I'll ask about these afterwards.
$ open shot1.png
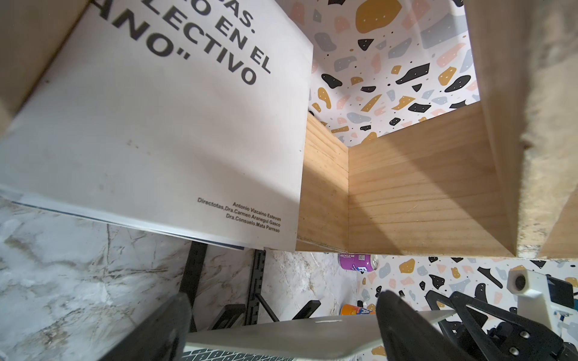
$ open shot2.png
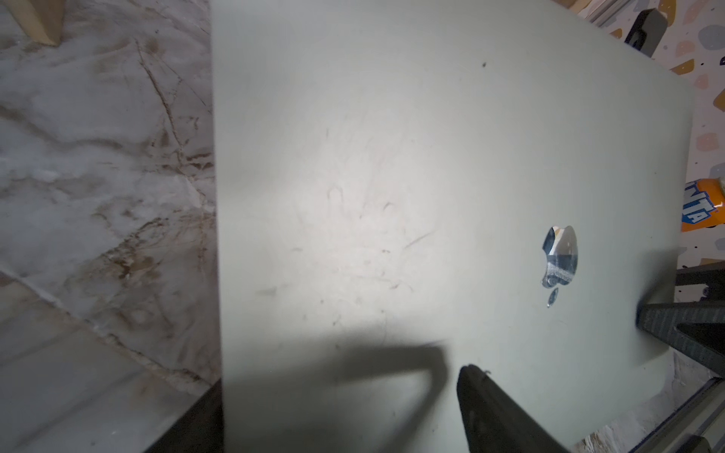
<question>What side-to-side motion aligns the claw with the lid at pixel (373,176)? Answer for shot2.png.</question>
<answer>5 millimeters to the right</answer>
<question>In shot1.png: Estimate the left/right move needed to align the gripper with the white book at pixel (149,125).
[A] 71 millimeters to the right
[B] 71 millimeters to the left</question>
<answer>[B]</answer>
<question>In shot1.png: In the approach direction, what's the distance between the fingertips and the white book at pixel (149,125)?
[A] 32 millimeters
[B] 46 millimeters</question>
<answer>[B]</answer>
